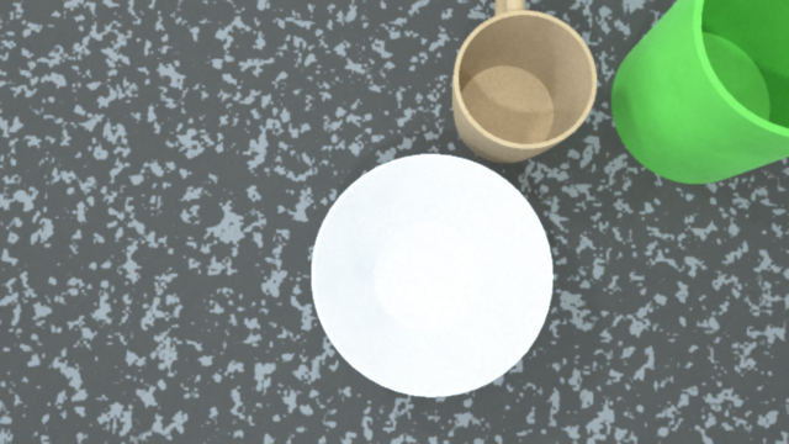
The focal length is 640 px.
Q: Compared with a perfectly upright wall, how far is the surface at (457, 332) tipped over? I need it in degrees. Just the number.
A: 35
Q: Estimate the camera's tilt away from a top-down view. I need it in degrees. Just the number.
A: 7
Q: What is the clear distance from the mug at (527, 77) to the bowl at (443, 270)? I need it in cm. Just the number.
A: 1.1
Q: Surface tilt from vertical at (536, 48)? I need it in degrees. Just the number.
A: 6
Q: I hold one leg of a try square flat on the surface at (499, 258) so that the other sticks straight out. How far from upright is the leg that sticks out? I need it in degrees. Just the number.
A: 55
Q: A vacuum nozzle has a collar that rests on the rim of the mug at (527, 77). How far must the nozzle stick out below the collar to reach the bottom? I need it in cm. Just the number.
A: 5.7
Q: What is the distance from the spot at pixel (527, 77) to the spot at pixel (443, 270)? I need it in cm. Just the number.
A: 12.6
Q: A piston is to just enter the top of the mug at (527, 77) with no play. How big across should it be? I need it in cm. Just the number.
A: 6.7
